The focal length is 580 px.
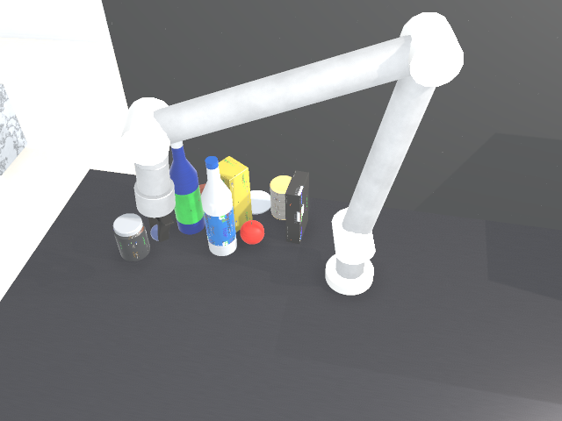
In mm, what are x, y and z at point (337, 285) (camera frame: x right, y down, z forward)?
(140, 185, 1427)

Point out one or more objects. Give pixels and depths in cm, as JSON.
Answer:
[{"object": "coaster", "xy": [260, 202], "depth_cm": 168.1}]

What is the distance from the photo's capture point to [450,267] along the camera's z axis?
1.500 meters

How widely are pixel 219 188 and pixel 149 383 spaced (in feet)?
1.561

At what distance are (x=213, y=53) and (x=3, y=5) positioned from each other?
2879 mm

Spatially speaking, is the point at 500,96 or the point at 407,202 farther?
the point at 407,202

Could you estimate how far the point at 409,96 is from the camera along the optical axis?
3.490 feet

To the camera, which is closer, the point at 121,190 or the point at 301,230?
the point at 301,230

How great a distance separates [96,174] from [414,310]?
103.6 cm

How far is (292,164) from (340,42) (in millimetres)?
511

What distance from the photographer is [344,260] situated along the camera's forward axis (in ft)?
4.463

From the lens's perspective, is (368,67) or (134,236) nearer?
(368,67)

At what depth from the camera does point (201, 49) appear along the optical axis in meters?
1.813

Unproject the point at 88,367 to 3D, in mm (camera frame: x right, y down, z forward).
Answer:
(-438, 356, 1314)

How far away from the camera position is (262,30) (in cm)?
172.3

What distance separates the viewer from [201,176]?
2205mm

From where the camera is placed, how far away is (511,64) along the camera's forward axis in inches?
64.41

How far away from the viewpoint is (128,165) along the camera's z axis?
3102 millimetres
